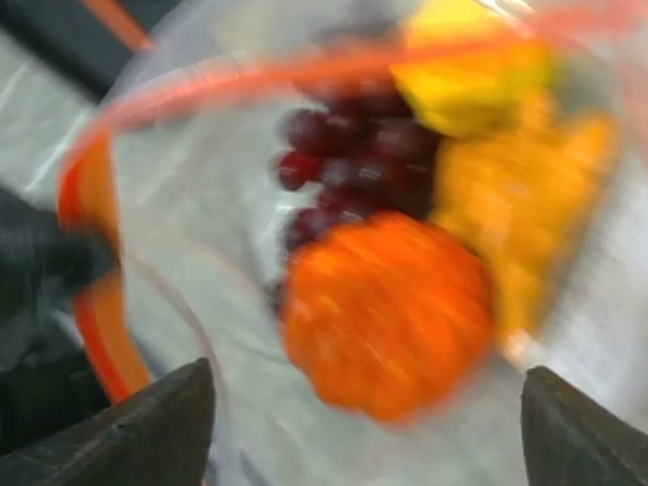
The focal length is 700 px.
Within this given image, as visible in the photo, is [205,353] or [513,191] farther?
[205,353]

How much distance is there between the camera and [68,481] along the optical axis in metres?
0.09

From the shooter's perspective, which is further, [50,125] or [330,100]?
[50,125]

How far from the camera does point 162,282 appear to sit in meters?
0.48

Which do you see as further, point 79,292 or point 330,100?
point 330,100

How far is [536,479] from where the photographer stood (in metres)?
0.12

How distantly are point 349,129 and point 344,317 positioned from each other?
4.34 inches

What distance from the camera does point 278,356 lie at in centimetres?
41.7

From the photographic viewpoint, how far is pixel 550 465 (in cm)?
11.3

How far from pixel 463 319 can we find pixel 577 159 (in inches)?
2.59

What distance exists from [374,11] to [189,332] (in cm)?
23.0

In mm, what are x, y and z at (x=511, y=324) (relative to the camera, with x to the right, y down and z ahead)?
(69, 30, 249)

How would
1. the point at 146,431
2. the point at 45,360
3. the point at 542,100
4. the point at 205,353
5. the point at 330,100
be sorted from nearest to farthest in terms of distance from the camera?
the point at 146,431 → the point at 542,100 → the point at 330,100 → the point at 205,353 → the point at 45,360

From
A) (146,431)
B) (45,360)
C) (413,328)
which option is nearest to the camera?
(146,431)

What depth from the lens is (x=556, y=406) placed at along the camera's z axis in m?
0.11

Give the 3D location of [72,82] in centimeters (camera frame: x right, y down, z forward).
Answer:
(-17.0, -10.8, 50.1)

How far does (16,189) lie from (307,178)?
336mm

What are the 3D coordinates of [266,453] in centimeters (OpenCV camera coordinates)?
(-3.5, 12.8, 42.3)

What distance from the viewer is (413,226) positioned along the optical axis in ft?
0.87

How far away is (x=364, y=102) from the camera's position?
321 mm

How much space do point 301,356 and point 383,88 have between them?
129 mm

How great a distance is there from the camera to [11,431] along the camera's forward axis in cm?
44.9

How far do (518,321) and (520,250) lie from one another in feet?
0.09
